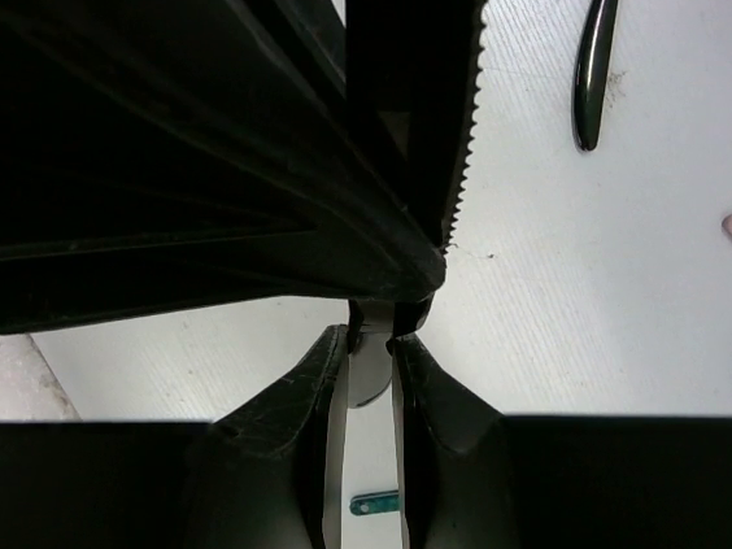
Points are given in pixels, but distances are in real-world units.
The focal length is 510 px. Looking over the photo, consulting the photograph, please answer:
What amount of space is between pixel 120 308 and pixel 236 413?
0.083 ft

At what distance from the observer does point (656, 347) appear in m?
0.318

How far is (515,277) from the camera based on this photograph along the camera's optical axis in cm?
32.2

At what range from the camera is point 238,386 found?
1.217ft

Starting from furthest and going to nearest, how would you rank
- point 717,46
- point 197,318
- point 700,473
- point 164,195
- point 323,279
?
point 197,318 > point 717,46 > point 323,279 > point 164,195 > point 700,473

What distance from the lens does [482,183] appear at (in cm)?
31.2

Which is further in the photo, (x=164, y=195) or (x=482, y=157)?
(x=482, y=157)

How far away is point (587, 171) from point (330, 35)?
272 mm

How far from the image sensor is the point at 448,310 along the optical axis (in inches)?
13.15

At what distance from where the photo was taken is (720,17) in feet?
0.891

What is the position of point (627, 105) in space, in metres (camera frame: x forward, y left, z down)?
(0.289, -0.150, -0.097)

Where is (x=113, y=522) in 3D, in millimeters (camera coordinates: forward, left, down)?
(31, 15, 15)

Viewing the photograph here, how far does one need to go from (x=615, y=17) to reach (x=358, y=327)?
0.257 m

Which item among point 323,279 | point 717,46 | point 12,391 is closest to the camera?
point 323,279

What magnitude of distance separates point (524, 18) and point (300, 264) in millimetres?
268

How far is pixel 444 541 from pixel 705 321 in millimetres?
319

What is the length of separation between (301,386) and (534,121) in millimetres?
256

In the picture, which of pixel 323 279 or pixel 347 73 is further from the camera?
pixel 323 279

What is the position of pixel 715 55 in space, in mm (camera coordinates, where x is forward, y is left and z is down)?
(276, -193, -121)

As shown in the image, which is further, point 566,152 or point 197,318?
point 197,318

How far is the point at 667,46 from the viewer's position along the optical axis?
279mm

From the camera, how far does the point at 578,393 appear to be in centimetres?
33.3

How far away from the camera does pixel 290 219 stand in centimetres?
7.2
